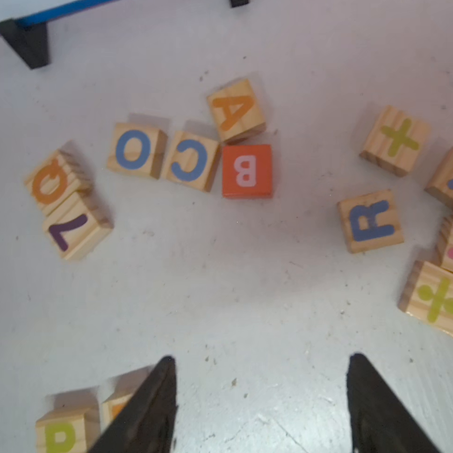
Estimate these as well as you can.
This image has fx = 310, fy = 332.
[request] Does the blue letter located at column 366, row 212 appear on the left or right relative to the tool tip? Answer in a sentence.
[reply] Horizontally, the blue letter located at column 366, row 212 is offset from the gripper to the right.
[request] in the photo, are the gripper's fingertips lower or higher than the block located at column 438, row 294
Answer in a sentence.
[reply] In the photo, the gripper's fingertips appear lower than the block located at column 438, row 294.
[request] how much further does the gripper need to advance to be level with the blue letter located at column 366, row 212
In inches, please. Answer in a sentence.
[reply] Measured along the approach axis, the fingertips are short of the blue letter located at column 366, row 212 by 3.8 in.
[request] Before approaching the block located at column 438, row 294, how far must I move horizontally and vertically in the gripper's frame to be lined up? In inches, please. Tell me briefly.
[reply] It's 3.7 in right and 1.4 in down.
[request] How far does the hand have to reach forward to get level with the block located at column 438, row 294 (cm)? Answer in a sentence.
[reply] Only counting the approach direction, the block located at column 438, row 294 is forward of the fingertip plane by 7.1 cm.
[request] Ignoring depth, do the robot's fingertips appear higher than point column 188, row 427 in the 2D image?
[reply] Yes.
